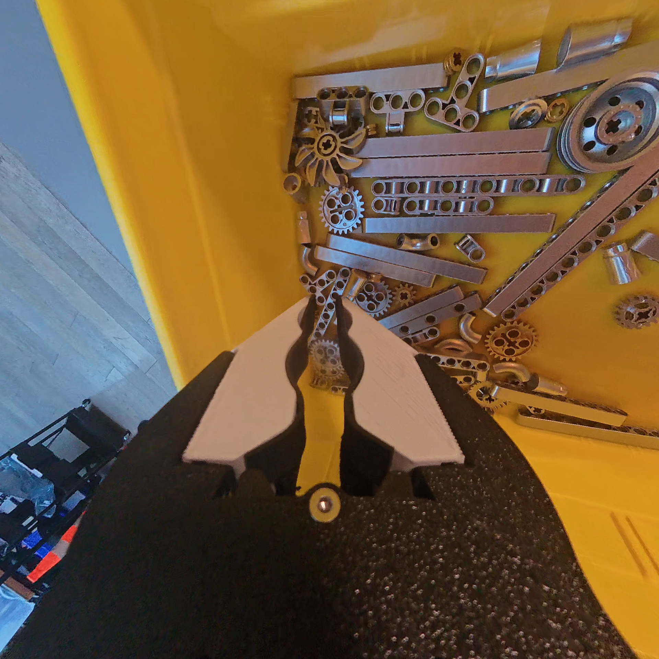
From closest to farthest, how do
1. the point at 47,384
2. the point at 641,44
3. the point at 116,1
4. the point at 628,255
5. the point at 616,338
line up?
the point at 116,1 < the point at 641,44 < the point at 628,255 < the point at 616,338 < the point at 47,384

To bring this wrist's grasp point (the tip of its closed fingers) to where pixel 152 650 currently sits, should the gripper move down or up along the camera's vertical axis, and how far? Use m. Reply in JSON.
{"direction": "down", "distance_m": 0.057}

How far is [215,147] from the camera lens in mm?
101

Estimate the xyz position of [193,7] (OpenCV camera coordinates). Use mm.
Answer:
(-41, -98, 84)

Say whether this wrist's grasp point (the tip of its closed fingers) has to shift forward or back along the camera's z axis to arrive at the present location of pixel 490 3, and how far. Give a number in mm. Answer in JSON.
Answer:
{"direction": "back", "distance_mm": 67}

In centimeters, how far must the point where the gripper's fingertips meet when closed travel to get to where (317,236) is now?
4.3

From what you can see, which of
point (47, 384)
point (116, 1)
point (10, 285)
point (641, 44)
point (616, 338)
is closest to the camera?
point (116, 1)

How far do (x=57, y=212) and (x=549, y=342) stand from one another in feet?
5.700

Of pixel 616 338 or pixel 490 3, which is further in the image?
pixel 616 338

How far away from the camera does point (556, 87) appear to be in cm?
10.5

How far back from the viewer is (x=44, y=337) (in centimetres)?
165.9

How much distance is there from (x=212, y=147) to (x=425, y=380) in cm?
10.9

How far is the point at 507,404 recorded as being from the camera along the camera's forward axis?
174mm

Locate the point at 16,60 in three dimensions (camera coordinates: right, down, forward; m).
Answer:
(-0.196, -0.168, 0.173)

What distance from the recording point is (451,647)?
37 millimetres

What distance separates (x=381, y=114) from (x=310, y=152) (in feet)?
0.118

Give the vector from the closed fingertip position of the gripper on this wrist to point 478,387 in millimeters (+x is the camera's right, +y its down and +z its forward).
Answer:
(93, 51, 21)

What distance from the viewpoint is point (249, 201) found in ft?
0.398

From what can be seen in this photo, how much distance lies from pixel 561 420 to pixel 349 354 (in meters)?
0.149

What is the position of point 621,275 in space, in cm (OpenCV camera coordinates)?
(12.7, -2.4, 12.0)

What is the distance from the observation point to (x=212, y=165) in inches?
3.95

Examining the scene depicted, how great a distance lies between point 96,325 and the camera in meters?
1.468

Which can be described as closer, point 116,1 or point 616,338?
point 116,1

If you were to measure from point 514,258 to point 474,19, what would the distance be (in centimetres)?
9.2

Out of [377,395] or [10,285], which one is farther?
[10,285]

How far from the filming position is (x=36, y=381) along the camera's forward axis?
6.314 ft

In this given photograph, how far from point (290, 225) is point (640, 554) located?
0.221m
